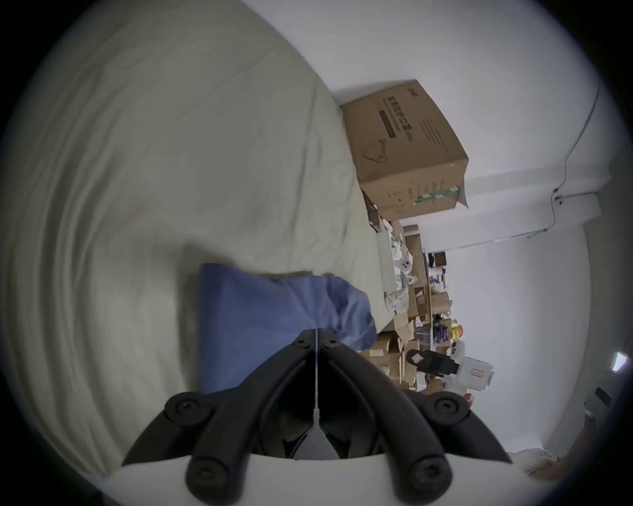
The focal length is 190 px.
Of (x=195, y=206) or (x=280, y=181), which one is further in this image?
(x=280, y=181)

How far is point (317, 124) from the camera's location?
47.5cm

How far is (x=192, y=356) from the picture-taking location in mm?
122

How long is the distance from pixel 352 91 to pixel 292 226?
3.409 feet

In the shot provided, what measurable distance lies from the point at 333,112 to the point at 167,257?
88.2 cm

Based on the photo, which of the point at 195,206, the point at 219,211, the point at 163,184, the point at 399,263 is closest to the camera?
the point at 163,184

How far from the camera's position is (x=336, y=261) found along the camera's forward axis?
41.3 centimetres

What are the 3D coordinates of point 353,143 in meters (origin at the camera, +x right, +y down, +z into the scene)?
(0.182, -0.541, 0.806)

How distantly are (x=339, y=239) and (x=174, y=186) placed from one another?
364 millimetres

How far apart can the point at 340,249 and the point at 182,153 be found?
36.7cm

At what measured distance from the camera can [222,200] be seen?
0.599 feet

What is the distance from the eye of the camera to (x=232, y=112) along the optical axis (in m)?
0.202

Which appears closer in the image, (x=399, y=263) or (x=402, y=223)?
(x=399, y=263)

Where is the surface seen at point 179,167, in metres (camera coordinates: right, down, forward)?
(-0.133, -0.084, 0.139)

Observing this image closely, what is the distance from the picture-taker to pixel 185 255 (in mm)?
138

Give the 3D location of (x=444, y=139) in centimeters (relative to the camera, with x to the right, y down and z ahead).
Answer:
(54.5, -49.0, 58.0)

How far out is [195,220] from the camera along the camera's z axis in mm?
152

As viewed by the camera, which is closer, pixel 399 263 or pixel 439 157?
pixel 439 157

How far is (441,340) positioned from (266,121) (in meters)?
3.048

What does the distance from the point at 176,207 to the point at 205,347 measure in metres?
0.126

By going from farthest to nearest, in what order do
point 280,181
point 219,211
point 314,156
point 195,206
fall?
point 314,156 > point 280,181 > point 219,211 > point 195,206

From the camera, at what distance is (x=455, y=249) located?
240.2 centimetres

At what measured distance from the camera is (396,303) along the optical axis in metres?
0.845
